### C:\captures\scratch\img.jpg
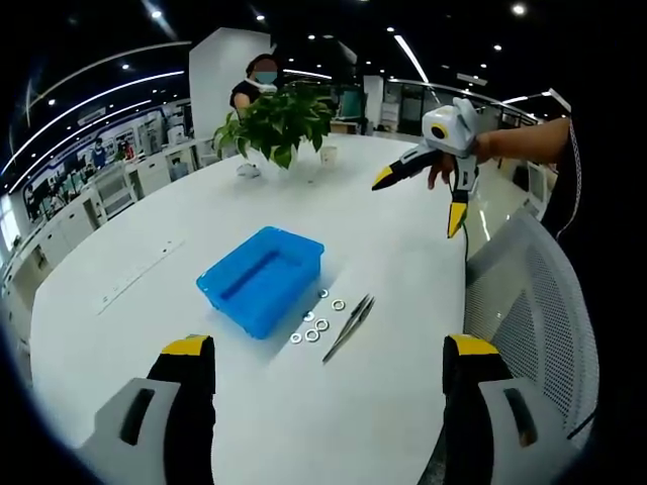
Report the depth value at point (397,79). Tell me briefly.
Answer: Somewhere near 4.464 m.
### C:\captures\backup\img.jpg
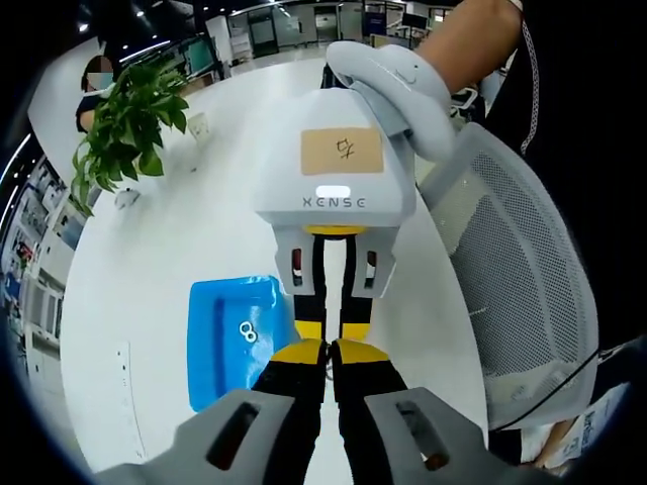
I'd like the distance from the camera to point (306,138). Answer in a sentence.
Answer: I'd say 0.062 m.
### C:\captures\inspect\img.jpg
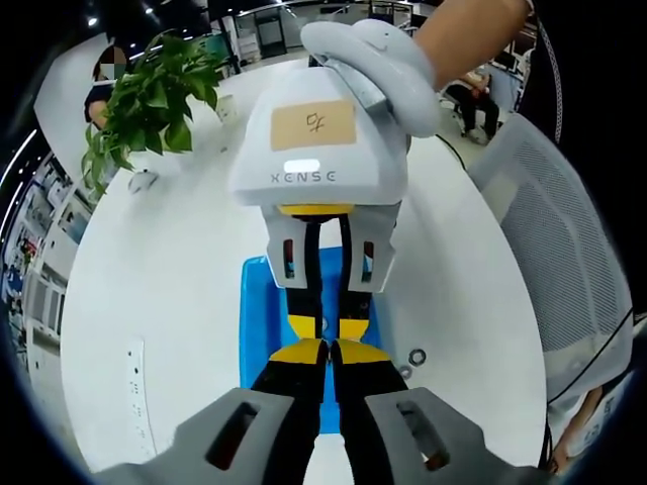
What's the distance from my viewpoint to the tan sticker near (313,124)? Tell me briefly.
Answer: Around 0.055 m.
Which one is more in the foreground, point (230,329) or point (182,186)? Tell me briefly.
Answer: Looks like point (230,329).
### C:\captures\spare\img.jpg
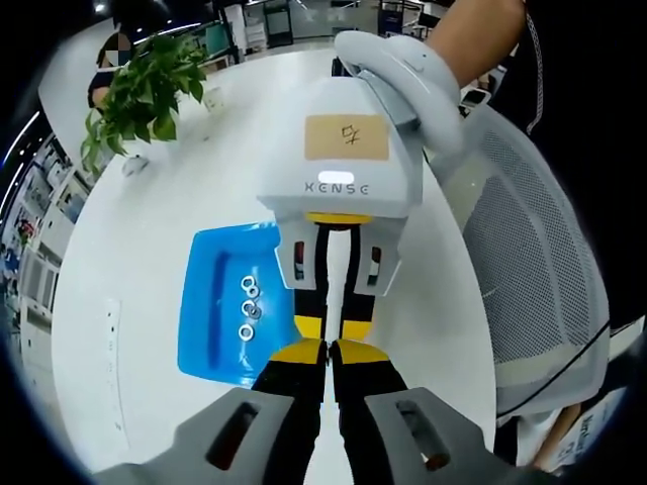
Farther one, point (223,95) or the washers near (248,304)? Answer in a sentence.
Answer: Point (223,95) is deeper.
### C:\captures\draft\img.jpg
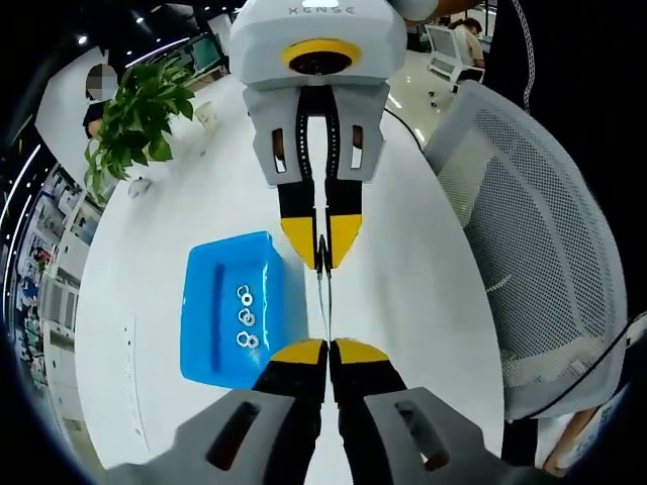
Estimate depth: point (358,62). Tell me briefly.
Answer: Roughly 0.065 m from the viewpoint.
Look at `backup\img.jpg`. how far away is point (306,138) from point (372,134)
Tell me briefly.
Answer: Straight line: 0.021 m.
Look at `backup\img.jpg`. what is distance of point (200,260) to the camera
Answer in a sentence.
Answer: I'd say 0.313 m.
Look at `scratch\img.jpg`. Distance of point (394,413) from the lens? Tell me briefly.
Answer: Around 0.169 m.
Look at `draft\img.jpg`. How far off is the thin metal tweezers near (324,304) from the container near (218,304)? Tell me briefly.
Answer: ~0.144 m
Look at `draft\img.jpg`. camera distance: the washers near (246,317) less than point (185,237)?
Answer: yes
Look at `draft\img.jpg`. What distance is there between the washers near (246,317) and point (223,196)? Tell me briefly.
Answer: Looks like 0.234 m.
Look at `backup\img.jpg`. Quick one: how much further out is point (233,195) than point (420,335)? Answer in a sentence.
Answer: Depth difference is 0.148 m.
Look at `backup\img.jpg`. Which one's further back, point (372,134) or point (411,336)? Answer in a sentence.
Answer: Point (411,336) is farther.
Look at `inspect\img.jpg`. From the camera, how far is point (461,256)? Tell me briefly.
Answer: Close to 0.241 m.
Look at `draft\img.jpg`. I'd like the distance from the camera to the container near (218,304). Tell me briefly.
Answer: 0.253 m, roughly.
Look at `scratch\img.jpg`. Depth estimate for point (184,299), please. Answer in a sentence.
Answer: The camera is 0.293 m from point (184,299).
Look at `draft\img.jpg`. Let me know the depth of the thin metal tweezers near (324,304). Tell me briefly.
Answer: 0.235 m or so.
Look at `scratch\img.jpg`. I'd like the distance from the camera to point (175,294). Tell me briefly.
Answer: Roughly 0.300 m from the viewpoint.
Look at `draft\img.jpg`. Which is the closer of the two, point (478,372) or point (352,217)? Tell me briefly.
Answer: Closer: point (352,217)
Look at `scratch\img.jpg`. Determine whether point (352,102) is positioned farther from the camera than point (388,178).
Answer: yes
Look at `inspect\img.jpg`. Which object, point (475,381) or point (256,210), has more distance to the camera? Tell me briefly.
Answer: Farther: point (256,210)
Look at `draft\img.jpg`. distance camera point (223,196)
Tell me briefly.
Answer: 0.357 m from the camera.
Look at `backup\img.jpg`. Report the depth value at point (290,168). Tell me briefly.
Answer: 0.064 m, roughly.
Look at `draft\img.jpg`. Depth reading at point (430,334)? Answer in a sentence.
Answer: I'd estimate 0.197 m.
